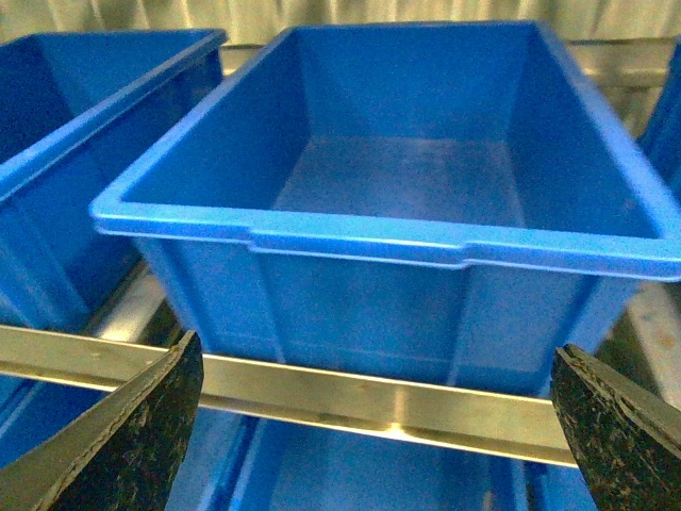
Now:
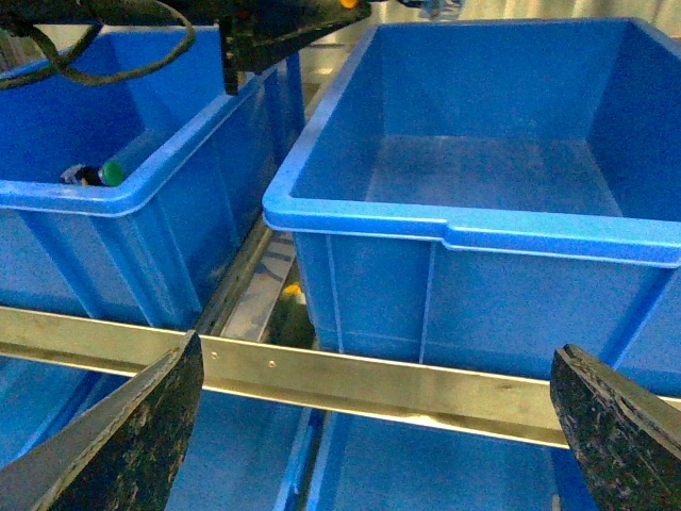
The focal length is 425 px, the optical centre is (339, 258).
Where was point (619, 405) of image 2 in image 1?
on the gripper
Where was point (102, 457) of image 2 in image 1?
on the gripper
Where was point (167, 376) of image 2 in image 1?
on the gripper
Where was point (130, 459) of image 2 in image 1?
on the gripper
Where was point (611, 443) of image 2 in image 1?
on the gripper
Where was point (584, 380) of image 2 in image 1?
on the gripper
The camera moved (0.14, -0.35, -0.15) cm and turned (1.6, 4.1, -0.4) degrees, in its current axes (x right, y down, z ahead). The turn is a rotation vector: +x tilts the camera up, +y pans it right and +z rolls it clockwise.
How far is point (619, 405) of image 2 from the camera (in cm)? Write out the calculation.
In image 1: it moves with the camera, so can't triangulate
Depth ≈ 7.7 cm
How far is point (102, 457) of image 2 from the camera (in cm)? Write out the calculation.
In image 1: it moves with the camera, so can't triangulate
Depth ≈ 6.5 cm
